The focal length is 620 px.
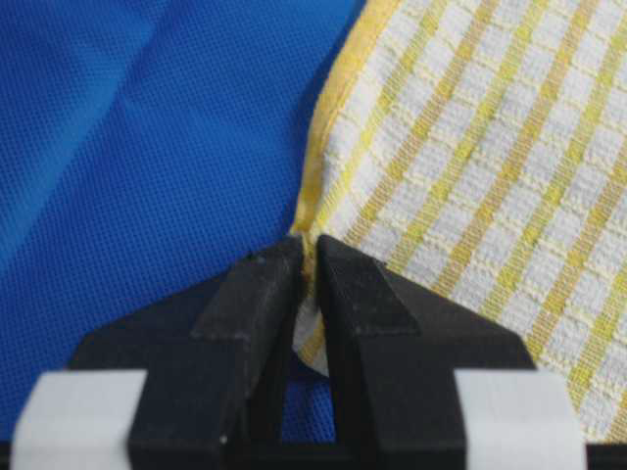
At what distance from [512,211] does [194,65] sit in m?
0.100

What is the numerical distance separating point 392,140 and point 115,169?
0.078 m

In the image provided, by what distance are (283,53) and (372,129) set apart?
3.4cm

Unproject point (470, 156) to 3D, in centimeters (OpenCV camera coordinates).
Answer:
(4.9, -2.2, 18.0)

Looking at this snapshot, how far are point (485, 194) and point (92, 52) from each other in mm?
119

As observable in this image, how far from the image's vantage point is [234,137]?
0.173 metres

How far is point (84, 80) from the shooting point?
175mm

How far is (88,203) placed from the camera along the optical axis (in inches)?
6.59

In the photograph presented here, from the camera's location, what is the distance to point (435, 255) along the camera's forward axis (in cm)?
17.5

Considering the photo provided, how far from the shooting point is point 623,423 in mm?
167

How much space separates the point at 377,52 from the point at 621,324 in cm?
10.4

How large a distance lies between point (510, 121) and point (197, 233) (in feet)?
0.316

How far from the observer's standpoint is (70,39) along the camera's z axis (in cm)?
17.8

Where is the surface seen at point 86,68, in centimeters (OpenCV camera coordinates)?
(-6.1, -4.6, 17.6)

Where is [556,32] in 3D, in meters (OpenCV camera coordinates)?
(0.077, -0.060, 0.188)

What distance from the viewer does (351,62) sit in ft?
0.588

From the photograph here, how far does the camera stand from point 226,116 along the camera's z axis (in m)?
0.175

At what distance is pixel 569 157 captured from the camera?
0.180 metres
